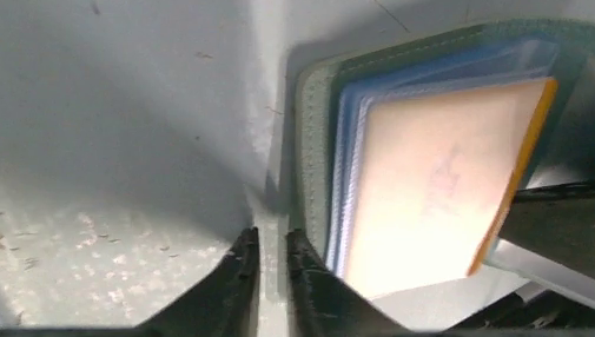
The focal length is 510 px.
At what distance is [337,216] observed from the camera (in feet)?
0.493

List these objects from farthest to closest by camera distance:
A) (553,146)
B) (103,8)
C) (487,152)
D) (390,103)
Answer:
1. (553,146)
2. (487,152)
3. (390,103)
4. (103,8)

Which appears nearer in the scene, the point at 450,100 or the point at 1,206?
the point at 1,206

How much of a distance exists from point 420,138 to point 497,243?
7.7 cm

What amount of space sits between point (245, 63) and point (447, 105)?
0.053 metres

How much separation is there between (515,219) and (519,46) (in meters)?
0.058

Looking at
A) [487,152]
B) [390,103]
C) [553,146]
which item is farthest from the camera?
[553,146]

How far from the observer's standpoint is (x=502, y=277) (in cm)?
28.8

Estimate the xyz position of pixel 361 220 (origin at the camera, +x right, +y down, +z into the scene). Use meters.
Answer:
(0.019, 0.016, 0.152)

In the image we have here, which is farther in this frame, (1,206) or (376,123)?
(376,123)

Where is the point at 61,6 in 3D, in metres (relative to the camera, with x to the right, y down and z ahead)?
(-0.040, -0.028, 0.085)

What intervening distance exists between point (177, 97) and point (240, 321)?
0.049 m

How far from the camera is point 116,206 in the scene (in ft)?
0.383

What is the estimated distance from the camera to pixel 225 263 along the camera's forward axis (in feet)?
0.369

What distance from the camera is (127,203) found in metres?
0.118

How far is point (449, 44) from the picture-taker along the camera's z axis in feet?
0.453

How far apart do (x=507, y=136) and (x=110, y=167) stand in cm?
10.5

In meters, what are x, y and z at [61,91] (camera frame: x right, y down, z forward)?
(-0.044, -0.015, 0.094)

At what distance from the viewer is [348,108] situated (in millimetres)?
126

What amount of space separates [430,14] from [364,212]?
5.7 centimetres

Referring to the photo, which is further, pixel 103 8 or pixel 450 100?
pixel 450 100

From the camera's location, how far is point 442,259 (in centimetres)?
17.5

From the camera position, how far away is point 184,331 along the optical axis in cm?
7.5
